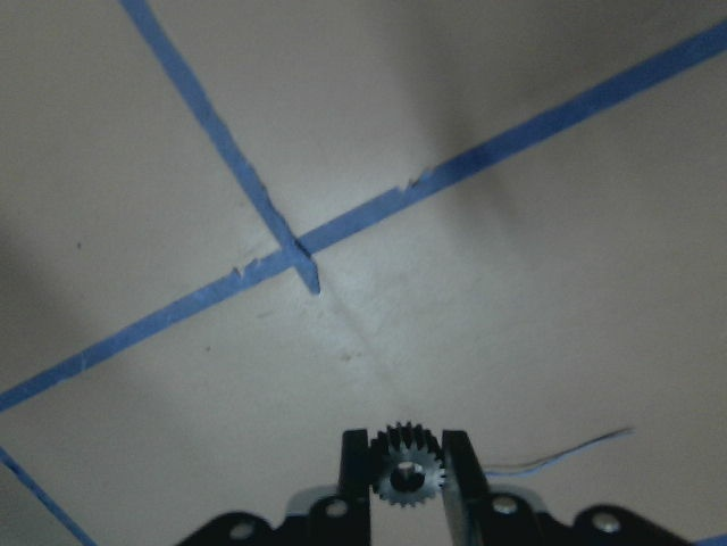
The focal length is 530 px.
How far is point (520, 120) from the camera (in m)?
0.200
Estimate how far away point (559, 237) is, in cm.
21.7
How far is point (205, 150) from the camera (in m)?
0.221
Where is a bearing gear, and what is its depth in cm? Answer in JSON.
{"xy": [407, 454], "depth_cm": 14.9}
